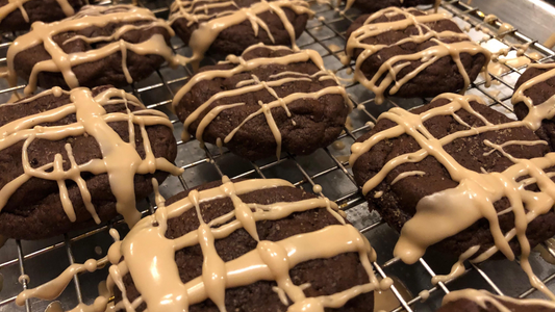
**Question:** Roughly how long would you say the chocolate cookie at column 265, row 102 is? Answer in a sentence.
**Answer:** Based on the photo, the length of the chocolate cookie at column 265, row 102 is estimated at 68 mm.

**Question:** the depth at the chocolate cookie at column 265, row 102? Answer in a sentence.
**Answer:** The distance between the lens and the chocolate cookie at column 265, row 102 is 202 mm.

